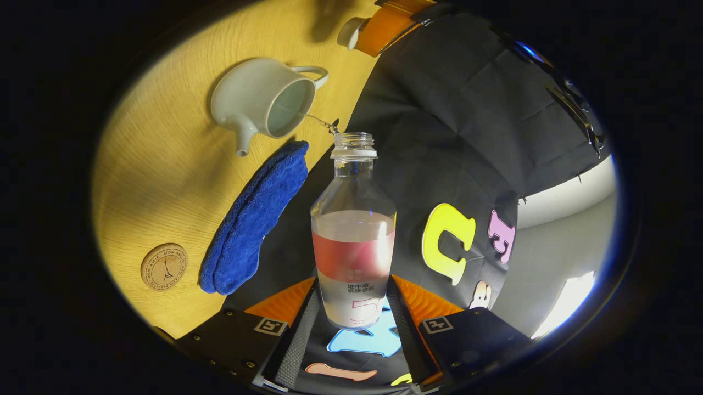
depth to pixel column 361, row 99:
0.563 m.
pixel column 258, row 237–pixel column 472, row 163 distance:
0.813 m.
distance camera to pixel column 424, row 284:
0.552 m.
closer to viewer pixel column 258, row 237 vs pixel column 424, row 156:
Pixel column 258, row 237.
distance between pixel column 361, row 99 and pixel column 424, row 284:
0.831 m.
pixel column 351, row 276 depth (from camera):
0.098 m.
